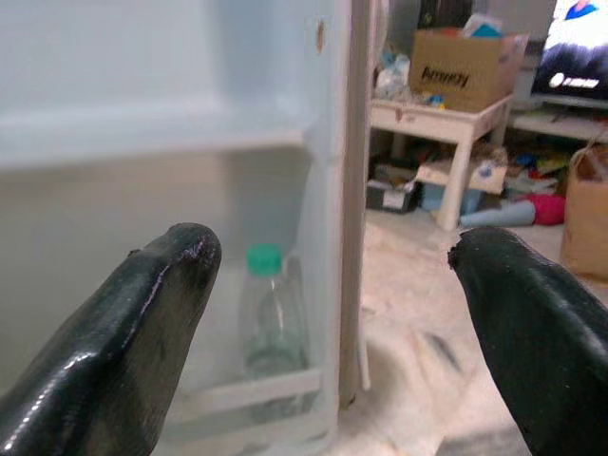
the green cap breadth: 31mm
the green cap depth from viewpoint: 336mm
